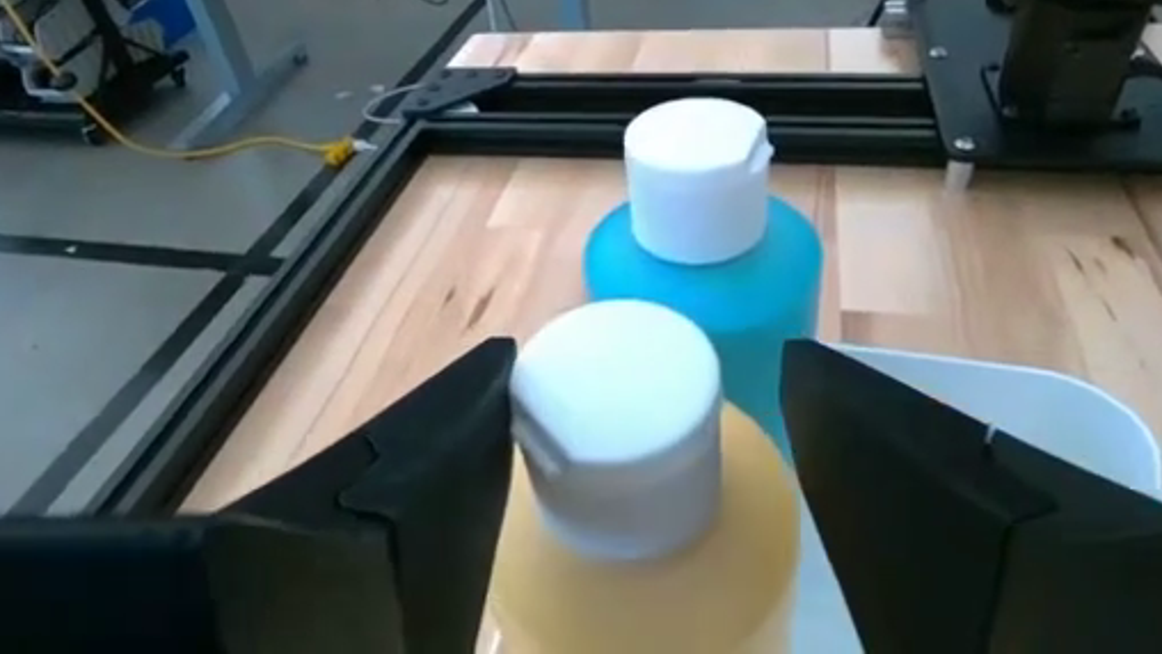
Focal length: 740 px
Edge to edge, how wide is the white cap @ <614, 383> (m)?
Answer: The white cap @ <614, 383> is roughly 0.025 m across.
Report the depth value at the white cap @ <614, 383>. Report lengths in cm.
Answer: From the lens, the white cap @ <614, 383> is about 9.3 cm away.
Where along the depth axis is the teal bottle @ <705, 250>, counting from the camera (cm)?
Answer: From the viewpoint of this photo, the teal bottle @ <705, 250> is 14.0 cm away.
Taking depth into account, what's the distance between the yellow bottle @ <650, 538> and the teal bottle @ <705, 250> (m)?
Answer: Measured in 3D, the distance from the yellow bottle @ <650, 538> to the teal bottle @ <705, 250> is 0.061 m.
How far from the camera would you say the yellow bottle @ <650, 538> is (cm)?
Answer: The yellow bottle @ <650, 538> appears at a camera distance of 9.3 cm.
